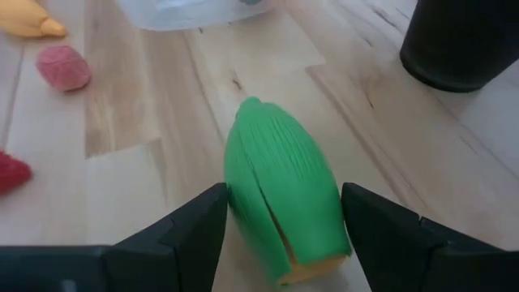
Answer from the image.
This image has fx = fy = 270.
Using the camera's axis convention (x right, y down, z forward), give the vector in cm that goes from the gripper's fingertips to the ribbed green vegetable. [-0.3, -0.7, -0.9]
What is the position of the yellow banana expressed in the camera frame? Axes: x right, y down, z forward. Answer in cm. [-18.0, -9.8, 20.1]
